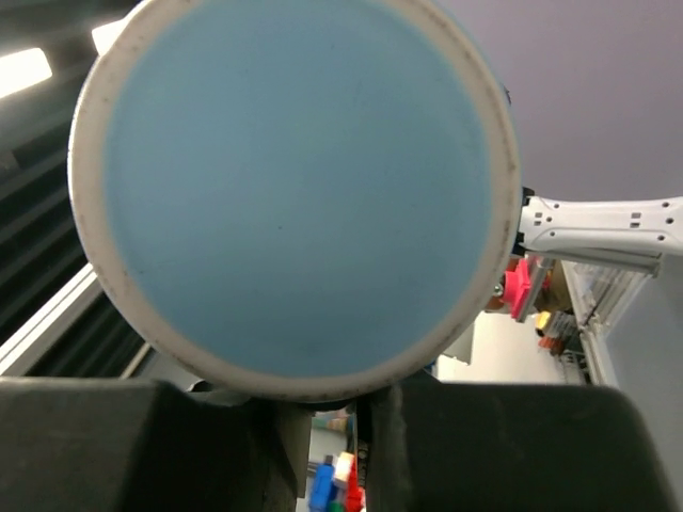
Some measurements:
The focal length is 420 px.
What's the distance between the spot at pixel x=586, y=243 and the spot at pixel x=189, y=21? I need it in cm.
52.5 cm.

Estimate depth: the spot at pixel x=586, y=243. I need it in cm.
48.9 cm.

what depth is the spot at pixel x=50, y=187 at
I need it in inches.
87.1 in.

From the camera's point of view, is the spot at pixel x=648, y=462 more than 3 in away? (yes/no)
No.

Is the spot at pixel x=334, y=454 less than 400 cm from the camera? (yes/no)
Yes.

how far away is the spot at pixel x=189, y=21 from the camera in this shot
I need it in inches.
2.3 in.

